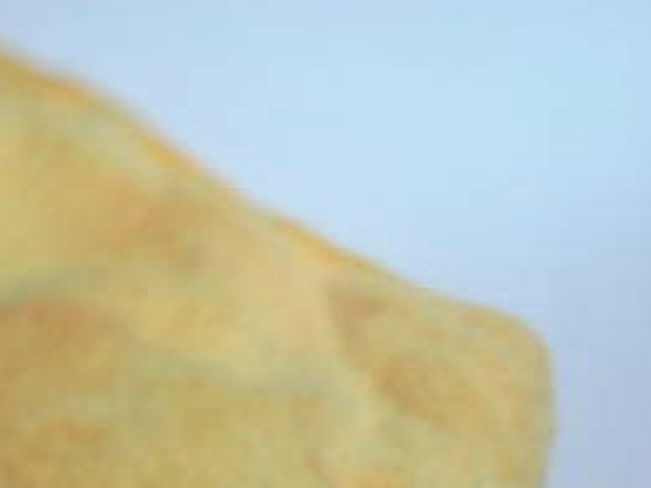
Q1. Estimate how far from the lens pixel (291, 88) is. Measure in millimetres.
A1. around 288 millimetres

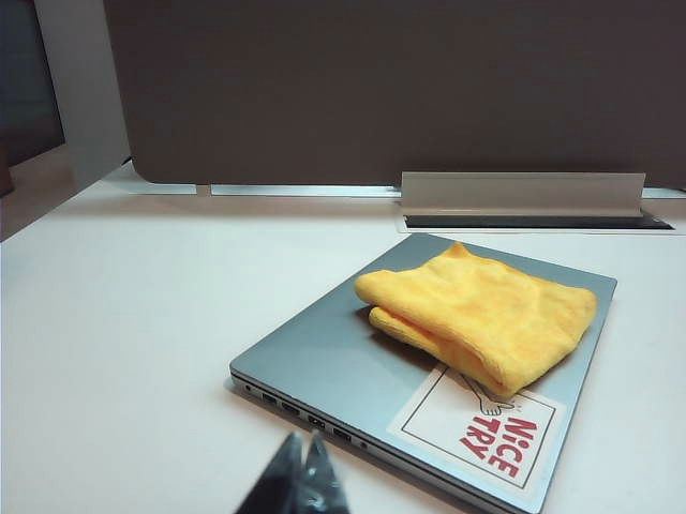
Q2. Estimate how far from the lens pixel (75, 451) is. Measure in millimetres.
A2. around 315 millimetres

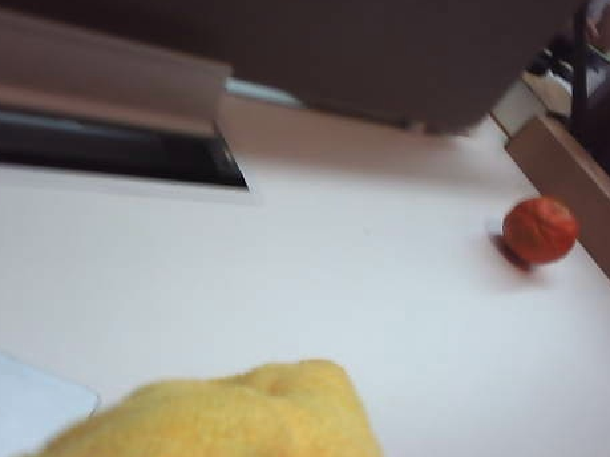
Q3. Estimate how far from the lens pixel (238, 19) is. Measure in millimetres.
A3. around 575 millimetres

